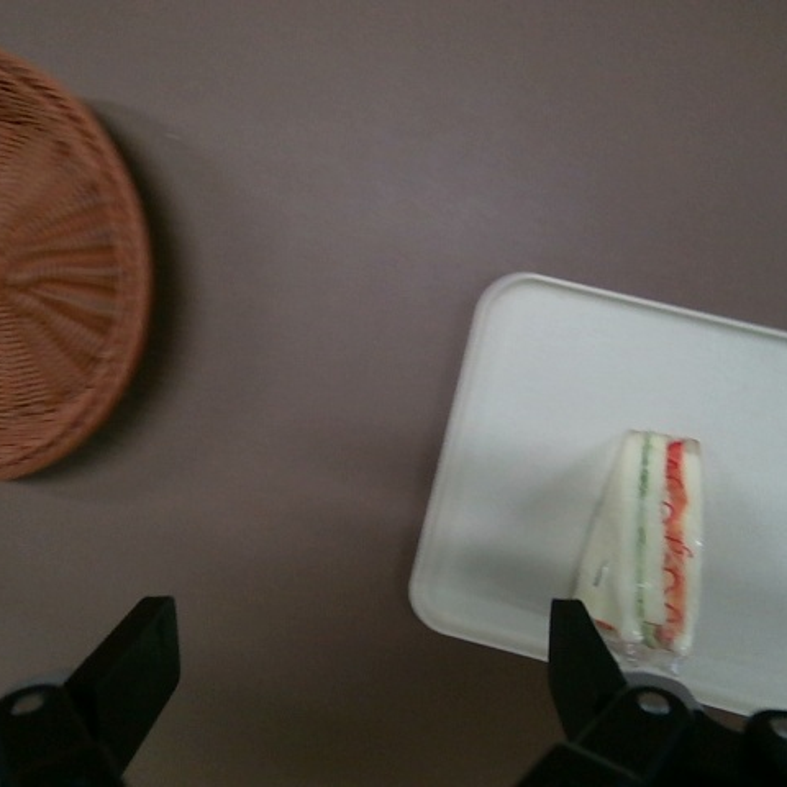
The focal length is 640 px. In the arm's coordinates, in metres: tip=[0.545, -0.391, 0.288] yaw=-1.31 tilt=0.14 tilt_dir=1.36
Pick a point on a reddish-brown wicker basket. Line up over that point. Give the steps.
Reddish-brown wicker basket: pixel (20, 246)
Spot straight below the gripper: (446, 434)
Error right in the picture ≈ -0.306 m
Error up in the picture ≈ 0.138 m
Picture right, in the arm's axes = (cos(yaw), sin(yaw)) = (cos(-1.31), sin(-1.31)) = (0.258, -0.966)
Picture up, in the arm's axes = (-sin(yaw), cos(yaw)) = (0.966, 0.258)
Move = error right · picture right + error up · picture up = -0.306 · (0.258, -0.966) + 0.138 · (0.966, 0.258) = (0.054, 0.331) m
Target = tip + move = (0.545, -0.391) + (0.054, 0.331) = (0.599, -0.060) m
Distance to move = √(0.054² + 0.331²) = 0.335 m
Lined up already (within 0.02 m)? 0.335 ≥ 0.02, so no
